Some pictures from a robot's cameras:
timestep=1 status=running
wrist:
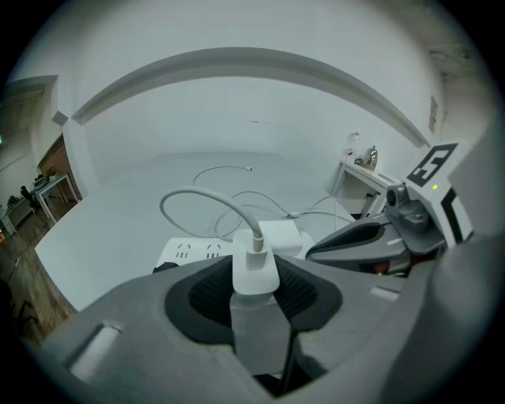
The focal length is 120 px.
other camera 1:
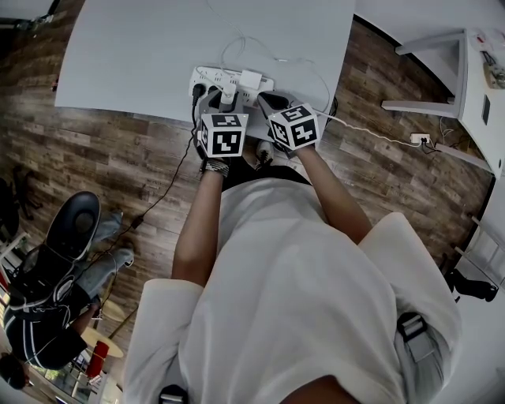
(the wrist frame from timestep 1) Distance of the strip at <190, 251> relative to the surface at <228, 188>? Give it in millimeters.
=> 251 mm
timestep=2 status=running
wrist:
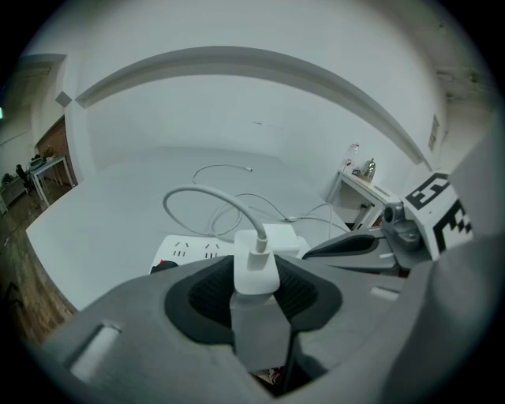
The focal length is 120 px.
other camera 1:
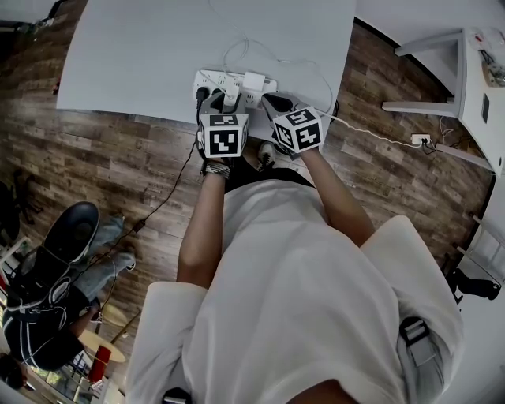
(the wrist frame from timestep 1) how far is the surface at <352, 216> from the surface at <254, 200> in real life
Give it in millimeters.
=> 1777 mm
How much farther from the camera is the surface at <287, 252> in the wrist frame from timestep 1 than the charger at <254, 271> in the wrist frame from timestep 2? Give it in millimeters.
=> 41 mm
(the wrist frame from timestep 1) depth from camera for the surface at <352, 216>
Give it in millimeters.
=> 1360 mm
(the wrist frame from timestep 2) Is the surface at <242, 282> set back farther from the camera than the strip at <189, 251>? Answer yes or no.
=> no
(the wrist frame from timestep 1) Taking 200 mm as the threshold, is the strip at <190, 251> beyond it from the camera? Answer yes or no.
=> no
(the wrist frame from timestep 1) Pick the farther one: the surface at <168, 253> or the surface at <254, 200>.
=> the surface at <254, 200>
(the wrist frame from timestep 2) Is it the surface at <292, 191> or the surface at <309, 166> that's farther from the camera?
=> the surface at <309, 166>
